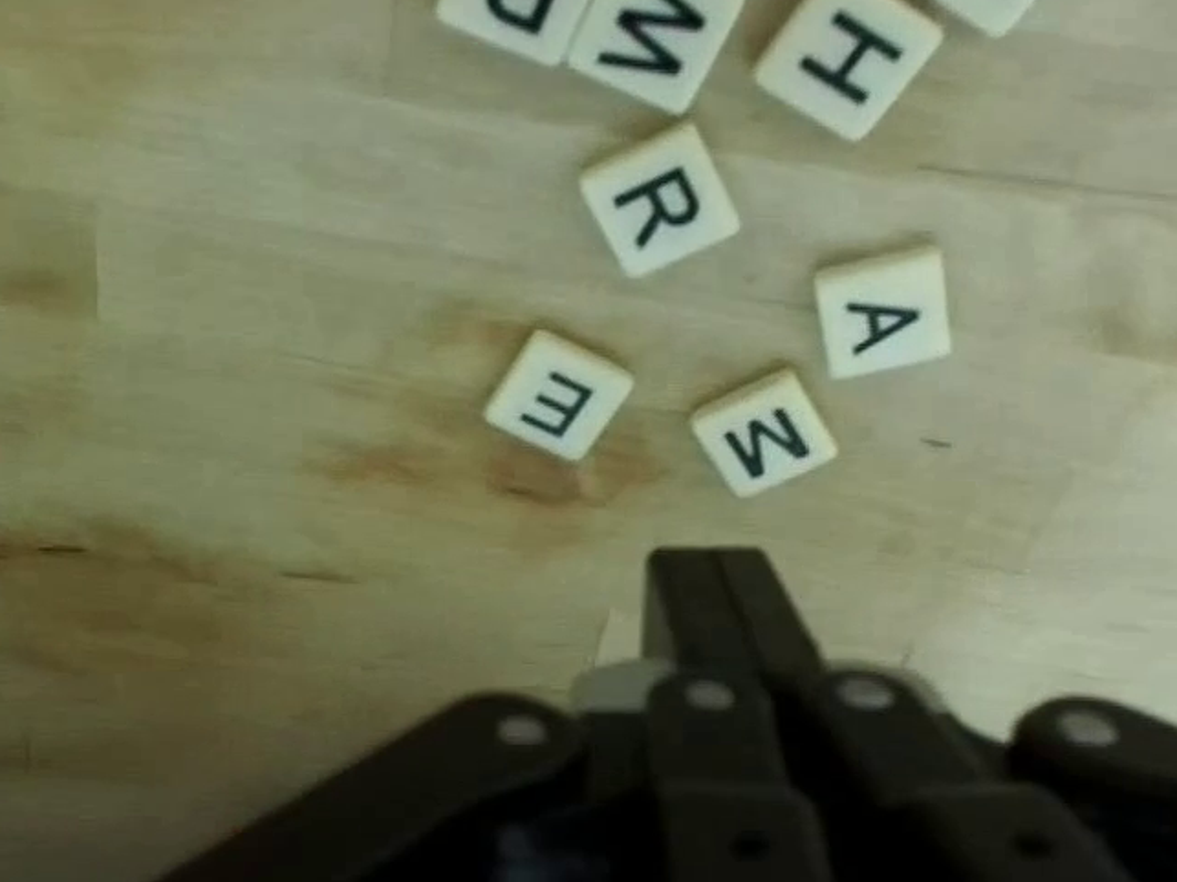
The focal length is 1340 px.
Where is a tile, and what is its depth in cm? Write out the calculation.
Location: (852, 50)
Edge pixels: (791, 16), (902, 91)
Span in the image = √((902 − 791)² + (91 − 16)²) = 134 px
Real span ≈ 1.9 cm
Distance from the camera = focal length × real span / span in the image = 1340 × 1.9 / 134 = 19.0 cm
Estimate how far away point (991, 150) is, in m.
0.20
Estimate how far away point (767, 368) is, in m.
0.22
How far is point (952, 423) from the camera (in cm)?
22.5
